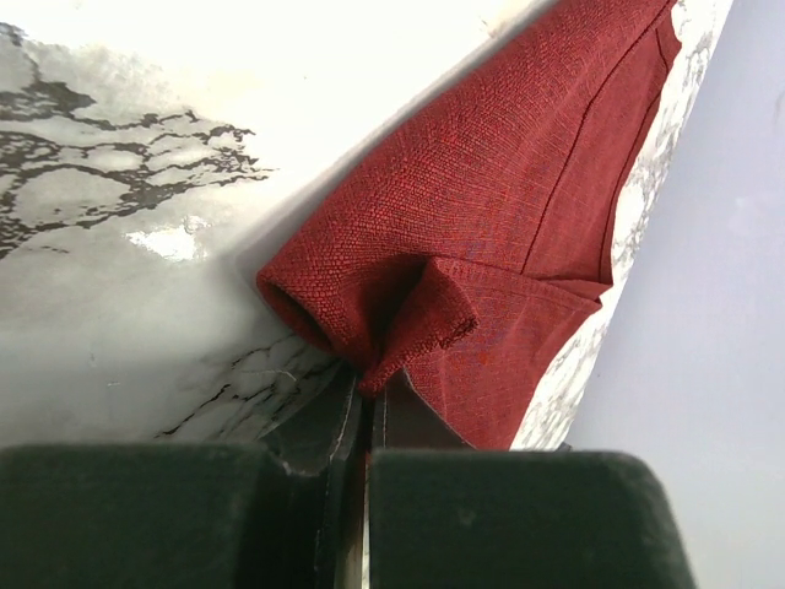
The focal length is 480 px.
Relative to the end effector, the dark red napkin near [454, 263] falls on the right.
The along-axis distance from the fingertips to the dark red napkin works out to 3.6 centimeters.
